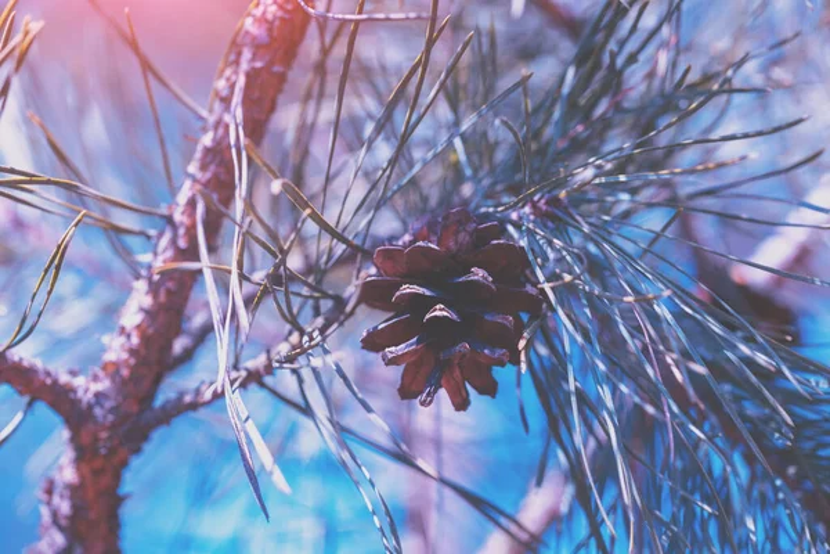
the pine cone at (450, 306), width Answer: 4.4 centimeters
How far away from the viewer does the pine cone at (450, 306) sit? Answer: 25.7 centimeters
